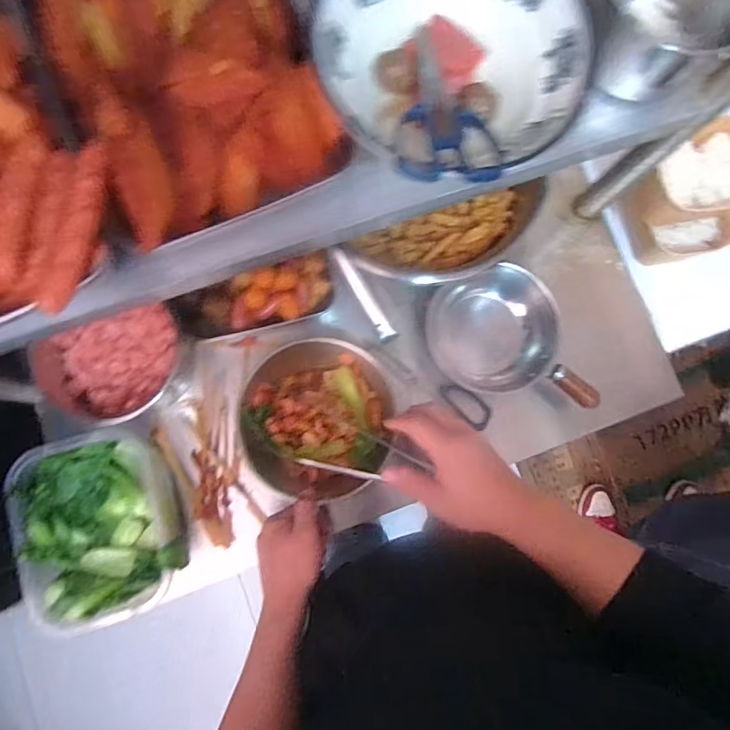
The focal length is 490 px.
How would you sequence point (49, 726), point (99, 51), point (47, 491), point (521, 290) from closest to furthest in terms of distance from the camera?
point (99, 51) → point (47, 491) → point (521, 290) → point (49, 726)

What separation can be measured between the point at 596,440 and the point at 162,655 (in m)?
1.422

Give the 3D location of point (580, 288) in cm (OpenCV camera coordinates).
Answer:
(30.0, -10.7, 68.6)

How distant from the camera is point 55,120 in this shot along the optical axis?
0.361 metres

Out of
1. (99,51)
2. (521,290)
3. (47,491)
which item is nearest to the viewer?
(99,51)

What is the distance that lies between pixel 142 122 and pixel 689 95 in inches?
18.37

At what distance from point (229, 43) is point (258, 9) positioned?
4.0cm

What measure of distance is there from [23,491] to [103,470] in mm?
75

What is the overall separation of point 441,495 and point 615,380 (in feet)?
1.248

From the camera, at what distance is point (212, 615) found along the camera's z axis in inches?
59.35

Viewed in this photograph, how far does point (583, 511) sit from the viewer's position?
4.480 ft

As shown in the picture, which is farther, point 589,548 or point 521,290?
point 521,290

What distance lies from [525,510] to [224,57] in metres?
0.427

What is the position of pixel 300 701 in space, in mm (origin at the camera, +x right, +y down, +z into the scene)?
(-57, 294, 432)

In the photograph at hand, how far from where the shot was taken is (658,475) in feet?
4.755

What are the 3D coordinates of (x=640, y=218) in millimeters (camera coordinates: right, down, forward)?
(390, -208, 700)

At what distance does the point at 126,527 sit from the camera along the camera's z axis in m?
0.546

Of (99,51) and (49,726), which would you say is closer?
(99,51)

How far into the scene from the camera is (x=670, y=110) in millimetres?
453

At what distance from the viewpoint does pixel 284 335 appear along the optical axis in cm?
65.1

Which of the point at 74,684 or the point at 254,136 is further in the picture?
the point at 74,684

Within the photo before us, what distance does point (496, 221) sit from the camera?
0.615 m

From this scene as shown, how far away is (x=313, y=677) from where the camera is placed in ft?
1.459
